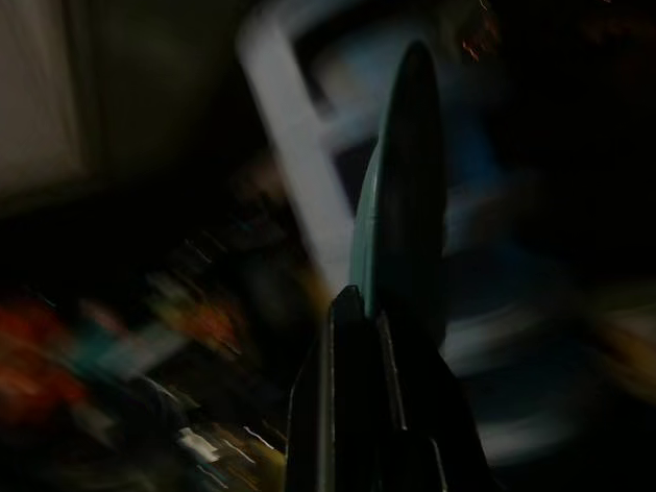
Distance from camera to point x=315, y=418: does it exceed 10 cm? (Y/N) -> N
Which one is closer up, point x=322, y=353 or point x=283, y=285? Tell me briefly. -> Point x=322, y=353, it seems.
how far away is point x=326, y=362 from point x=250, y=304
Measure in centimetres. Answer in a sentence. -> It comes to 75.1 cm.
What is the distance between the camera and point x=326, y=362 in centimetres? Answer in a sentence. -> Its depth is about 7.7 cm.
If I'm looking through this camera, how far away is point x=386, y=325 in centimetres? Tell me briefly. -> Maybe 8.7 cm.
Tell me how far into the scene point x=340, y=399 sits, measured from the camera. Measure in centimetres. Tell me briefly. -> 7.1 cm or so.
